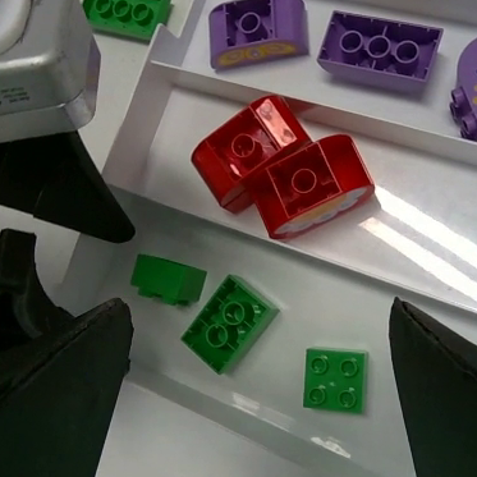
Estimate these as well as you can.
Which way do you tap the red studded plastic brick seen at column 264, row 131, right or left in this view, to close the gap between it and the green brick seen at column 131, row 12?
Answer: left
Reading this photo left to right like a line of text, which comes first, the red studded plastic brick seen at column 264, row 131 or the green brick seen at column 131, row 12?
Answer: the green brick
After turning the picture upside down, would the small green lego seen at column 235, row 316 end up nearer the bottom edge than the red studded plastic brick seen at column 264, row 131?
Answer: no
